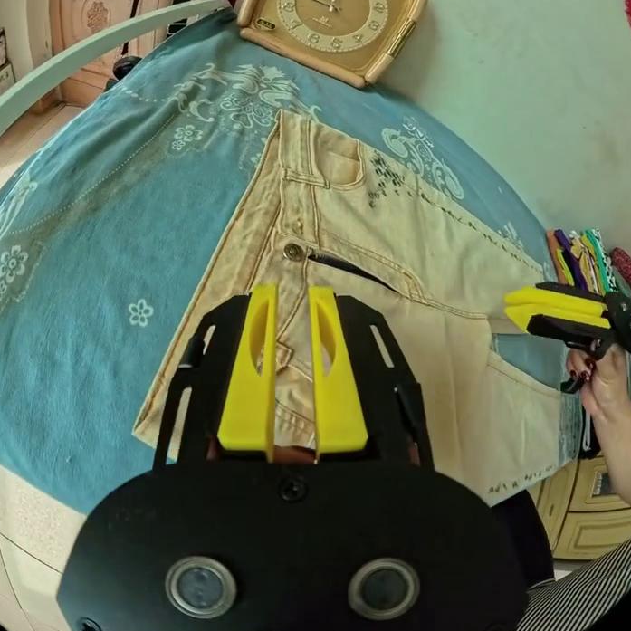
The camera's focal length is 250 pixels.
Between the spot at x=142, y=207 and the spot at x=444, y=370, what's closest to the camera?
spot at x=142, y=207
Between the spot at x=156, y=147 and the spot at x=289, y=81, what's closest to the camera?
spot at x=156, y=147
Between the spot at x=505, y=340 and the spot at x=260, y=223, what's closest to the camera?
spot at x=260, y=223
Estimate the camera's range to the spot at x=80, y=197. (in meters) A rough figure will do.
0.17
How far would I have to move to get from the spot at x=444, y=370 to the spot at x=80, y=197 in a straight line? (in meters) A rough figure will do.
0.44
